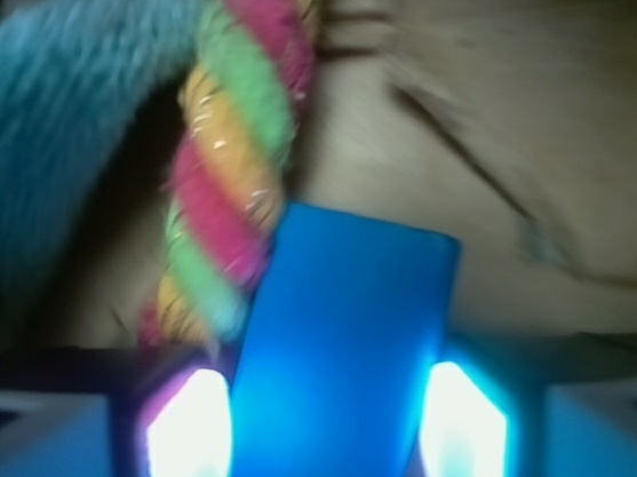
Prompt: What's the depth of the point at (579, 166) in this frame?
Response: around 8.2 cm

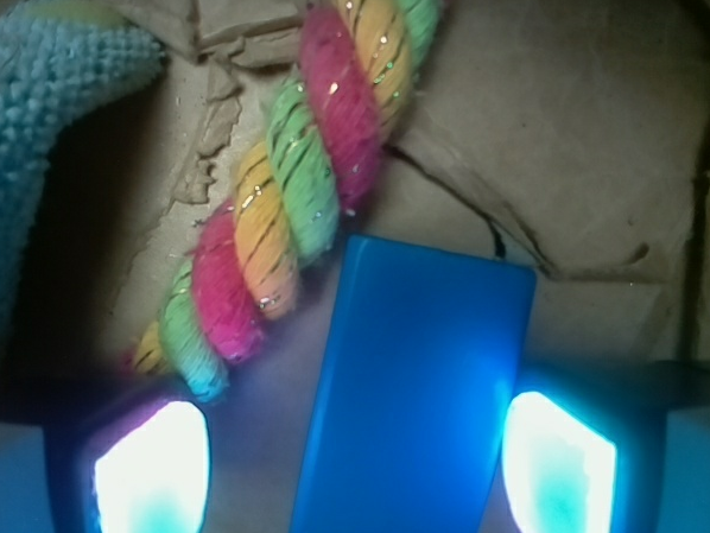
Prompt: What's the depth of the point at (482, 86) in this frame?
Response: around 7.2 cm

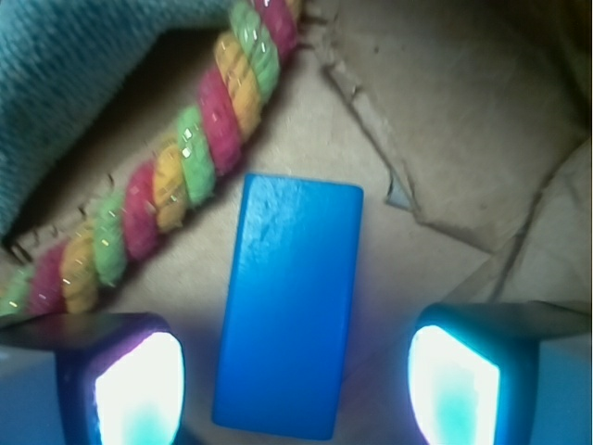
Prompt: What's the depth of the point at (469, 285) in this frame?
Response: around 8.9 cm

